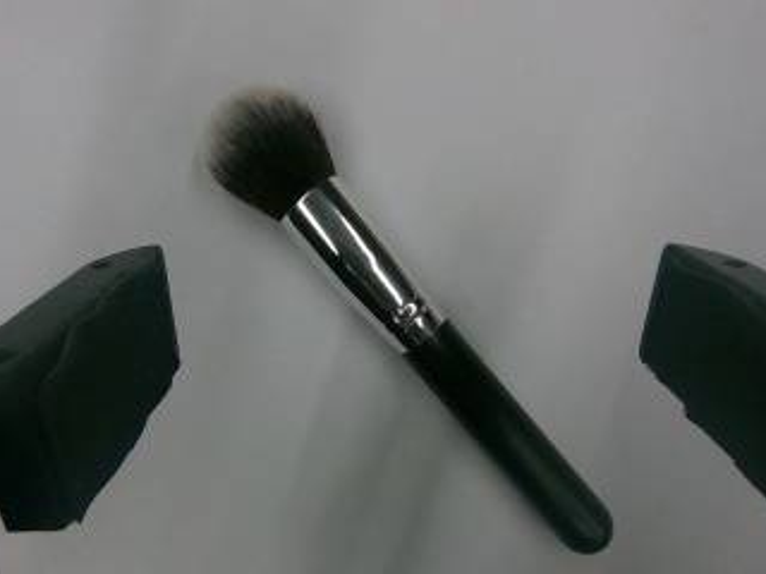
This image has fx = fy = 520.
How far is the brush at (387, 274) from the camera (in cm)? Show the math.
True size ~ 13.8 cm
Opposite edges: (225, 105), (563, 457)
Size in the image = sqrt((563 - 225)**2 + (457 - 105)**2) = 488 px
Distance = focal length * true size / size in the image = 520 * 13.8 / 488 = 14.7 cm
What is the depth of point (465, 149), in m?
0.16
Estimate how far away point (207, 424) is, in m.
0.16
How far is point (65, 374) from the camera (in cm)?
6.1
